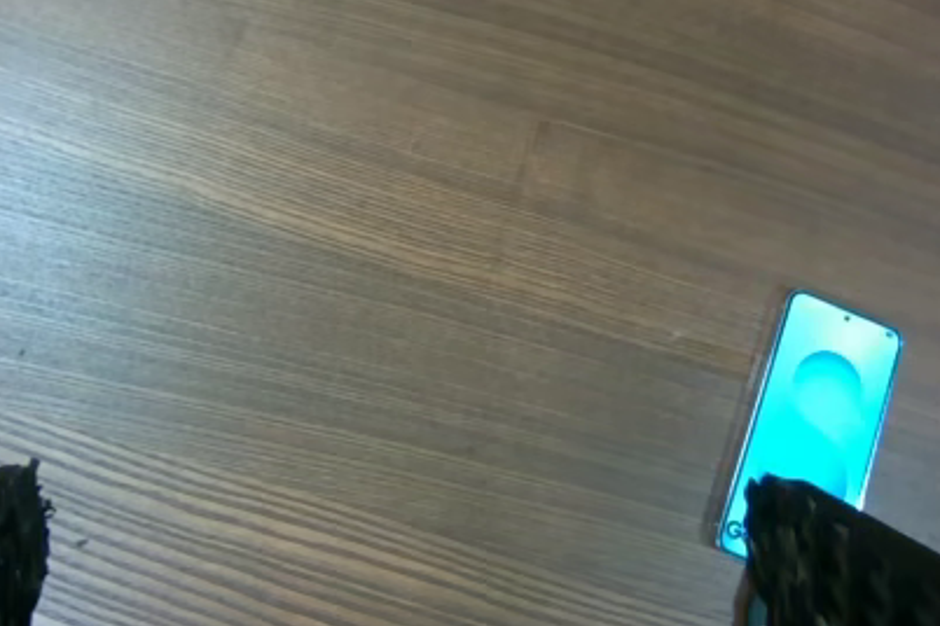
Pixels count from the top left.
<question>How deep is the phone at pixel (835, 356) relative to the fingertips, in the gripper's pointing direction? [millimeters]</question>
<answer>About 273 mm along the axis.</answer>
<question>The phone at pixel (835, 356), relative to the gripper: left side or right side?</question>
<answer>My answer: right.</answer>
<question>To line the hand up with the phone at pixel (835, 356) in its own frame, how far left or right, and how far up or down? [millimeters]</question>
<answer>Move the gripper 231 mm right and 164 mm down.</answer>
